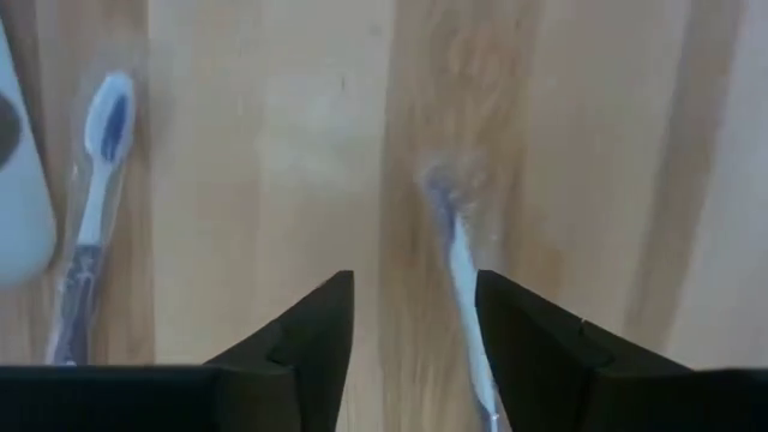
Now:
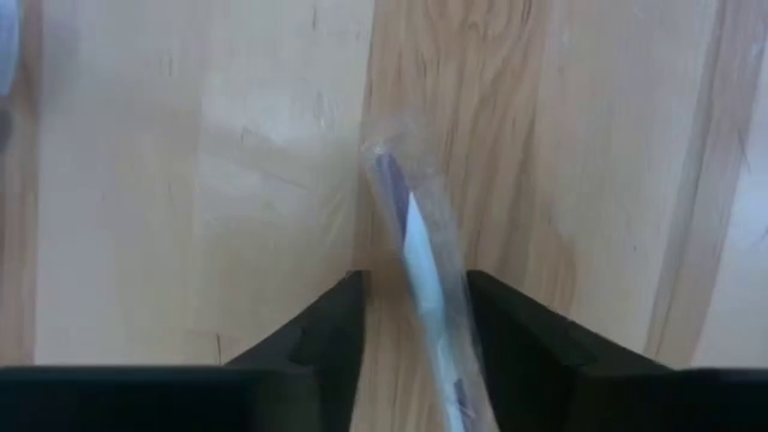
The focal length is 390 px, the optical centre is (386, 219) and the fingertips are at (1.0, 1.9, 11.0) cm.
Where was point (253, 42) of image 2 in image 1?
[299, 101]
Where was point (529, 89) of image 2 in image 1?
[517, 127]
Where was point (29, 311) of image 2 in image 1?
[152, 304]
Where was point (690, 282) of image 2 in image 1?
[657, 278]
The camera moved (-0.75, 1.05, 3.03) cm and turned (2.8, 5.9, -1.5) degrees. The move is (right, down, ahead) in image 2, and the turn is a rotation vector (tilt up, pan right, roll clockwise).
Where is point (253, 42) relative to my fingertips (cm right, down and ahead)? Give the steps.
Match in image 1: (299, 101)
Lens distortion: small
Corrected for the turn = (299, 101) rotated by (-2.8, -5.9, 1.5) degrees = (260, 116)
Parallax in y = 116 - 42 = 74 px
Pixels from centre = 116 - 219 = -103 px
Depth = (focal length × move down - pixels from centre × move ahead) / parallax = (390 × 1.05 - (-103) × 3.03) / 74 = (409.5 - (-312.09)) / 74 = 721.59 / 74 = 9.8 cm
Right of the camera = (x - centre x) × depth / focal length = (253 - 386) × 9.8 / 390 = -3.3 cm
Down from the camera = (y - centre y) × depth / focal length = (42 - 219) × 9.8 / 390 = -4.4 cm
From the fingertips = (right, down, depth) - fingertips = (-3.3, -4.4, 9.8) - (1.0, 1.9, 11.0) = (-4.3, -6.3, -1.2) cm
Between the fingers? no
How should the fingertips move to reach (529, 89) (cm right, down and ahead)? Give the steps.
Match in image 1: (517, 127)
Lens distortion: small
Corrected for the turn = (517, 127) rotated by (-2.8, -5.9, 1.5) degrees = (475, 152)
Parallax in y = 152 - 89 = 63 px
Pixels from centre = 152 - 219 = -67 px
Depth = (focal length × move down - pixels from centre × move ahead) / parallax = (390 × 1.05 - (-67) × 3.03) / 63 = (409.5 - (-203.01)) / 63 = 612.51 / 63 = 9.7 cm
Right of the camera = (x - centre x) × depth / focal length = (529 - 386) × 9.7 / 390 = 3.6 cm
Down from the camera = (y - centre y) × depth / focal length = (89 - 219) × 9.7 / 390 = -3.2 cm
From the fingertips = (right, down, depth) - fingertips = (3.6, -3.2, 9.7) - (1.0, 1.9, 11.0) = (2.6, -5.1, -1.3) cm
Between the fingers? no
